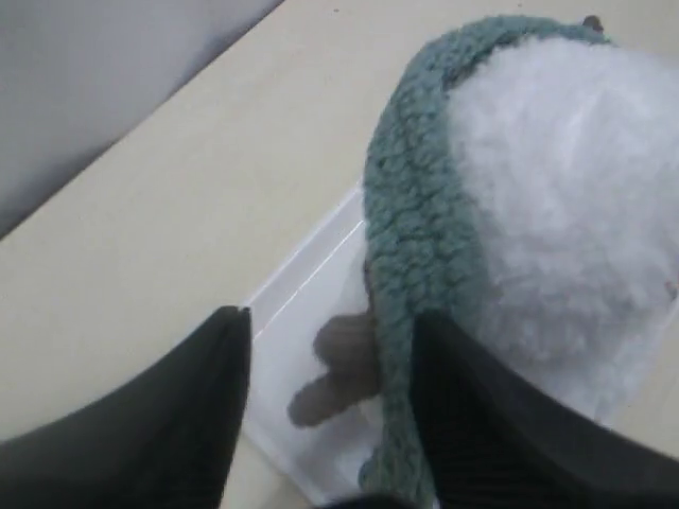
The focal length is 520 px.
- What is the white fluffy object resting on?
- The white fluffy object is resting on a white, straight-edged tray or plate.
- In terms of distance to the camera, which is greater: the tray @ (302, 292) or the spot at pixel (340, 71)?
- the spot at pixel (340, 71)
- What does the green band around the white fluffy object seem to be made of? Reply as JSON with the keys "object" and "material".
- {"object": "green band", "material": "fuzzy knitted fabric or yarn"}
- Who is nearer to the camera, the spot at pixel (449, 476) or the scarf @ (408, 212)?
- the spot at pixel (449, 476)
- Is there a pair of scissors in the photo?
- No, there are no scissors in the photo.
